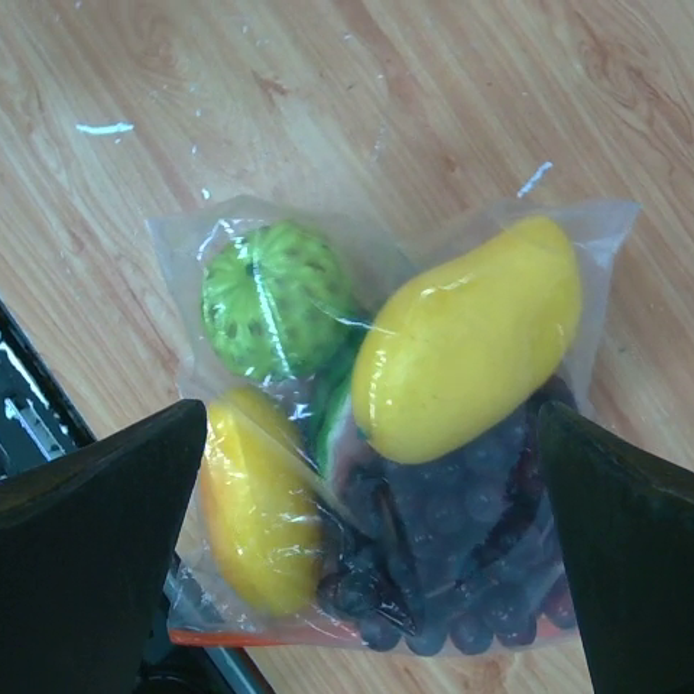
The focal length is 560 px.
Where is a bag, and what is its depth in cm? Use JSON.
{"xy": [370, 512], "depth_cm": 24.6}
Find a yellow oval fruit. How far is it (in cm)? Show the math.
Location: (479, 328)
Edge pixels: (354, 417), (577, 269)
Size in pixels = √((577 − 354)² + (417 − 269)²) = 268 px
Physical size ≈ 10.9 cm
Distance = focal length × physical size ÷ size in pixels = 560 × 10.9 ÷ 268 = 22.8 cm
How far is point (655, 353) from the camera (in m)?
0.315
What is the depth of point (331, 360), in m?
0.262
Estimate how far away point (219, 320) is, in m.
0.253
